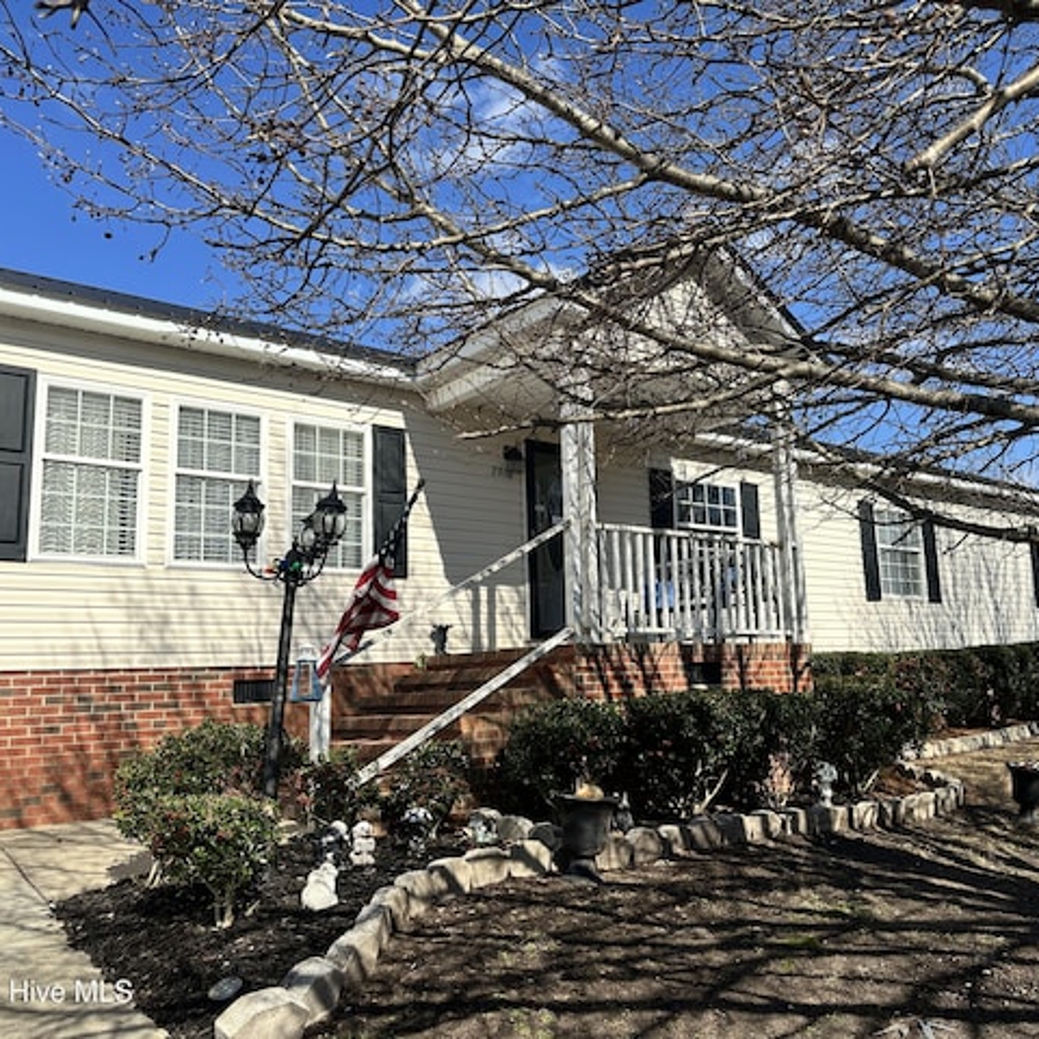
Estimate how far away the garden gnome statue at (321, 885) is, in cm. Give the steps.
Edges: (324, 860), (324, 911)
Actual size ≈ 23.6 cm
Apparent size = 911 - 860 = 51 px
Focal length ≈ 960 px
Distance from the camera = focal length * actual size / apparent size = 960 * 23.6 / 51 = 444.2 cm
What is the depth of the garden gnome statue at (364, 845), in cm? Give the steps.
Edges: (364, 819), (362, 867)
Actual size ≈ 26.8 cm
Apparent size = sqrt((364 - 362)^2 + (867 - 819)^2) = 48 px
Distance from the camera = focal length * actual size / apparent size = 960 * 26.8 / 48 = 536.0 cm
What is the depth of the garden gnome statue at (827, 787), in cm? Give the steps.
Edges: (827, 762), (827, 807)
Actual size ≈ 33.1 cm
Apparent size = 807 - 762 = 45 px
Distance from the camera = focal length * actual size / apparent size = 960 * 33.1 / 45 = 706.1 cm
